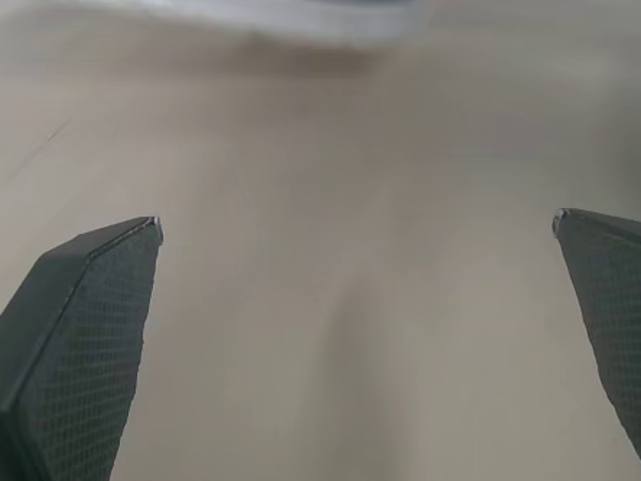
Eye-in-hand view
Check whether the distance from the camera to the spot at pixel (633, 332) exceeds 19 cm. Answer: no
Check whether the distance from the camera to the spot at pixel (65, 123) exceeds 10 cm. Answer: yes
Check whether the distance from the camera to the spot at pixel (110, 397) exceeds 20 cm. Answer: no
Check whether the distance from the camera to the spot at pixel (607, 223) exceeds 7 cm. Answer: yes
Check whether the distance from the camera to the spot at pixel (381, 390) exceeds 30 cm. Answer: no
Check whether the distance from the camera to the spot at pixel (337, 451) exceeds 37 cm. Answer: no
